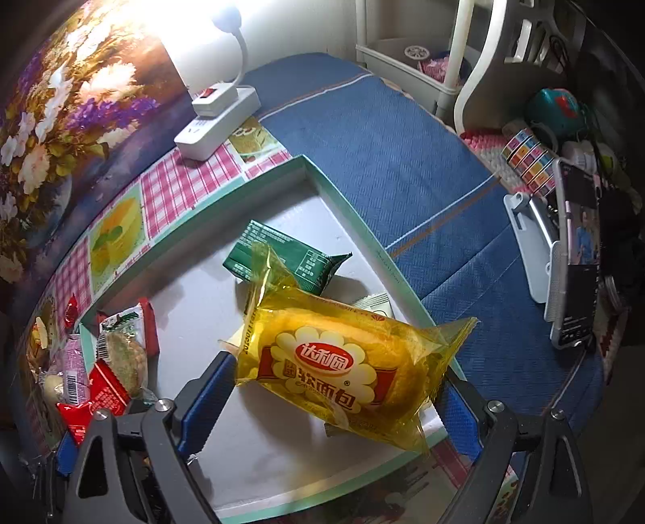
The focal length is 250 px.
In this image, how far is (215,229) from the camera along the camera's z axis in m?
0.20

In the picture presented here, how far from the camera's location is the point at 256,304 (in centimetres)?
10.6

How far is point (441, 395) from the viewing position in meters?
0.09

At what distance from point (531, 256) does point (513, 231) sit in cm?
3.0

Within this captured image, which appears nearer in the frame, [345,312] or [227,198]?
[345,312]

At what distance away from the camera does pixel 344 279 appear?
0.603 feet

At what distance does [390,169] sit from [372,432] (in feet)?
0.70

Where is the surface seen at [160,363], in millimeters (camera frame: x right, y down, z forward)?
(-148, 70, 176)

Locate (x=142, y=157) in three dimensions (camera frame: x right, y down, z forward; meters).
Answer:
(-0.249, -0.172, 0.233)

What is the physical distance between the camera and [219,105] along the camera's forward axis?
20.7cm

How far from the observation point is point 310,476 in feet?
0.48

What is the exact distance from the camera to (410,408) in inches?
3.35

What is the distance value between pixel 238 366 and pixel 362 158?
0.21 m

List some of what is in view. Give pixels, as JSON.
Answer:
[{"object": "clear yellow bread pack", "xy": [343, 363]}, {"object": "green packet", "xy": [282, 258]}]

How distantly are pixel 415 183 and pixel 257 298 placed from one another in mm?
179

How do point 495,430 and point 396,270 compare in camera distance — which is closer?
point 495,430

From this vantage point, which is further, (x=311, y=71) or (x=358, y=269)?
(x=311, y=71)

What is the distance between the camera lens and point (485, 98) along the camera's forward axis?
184 mm
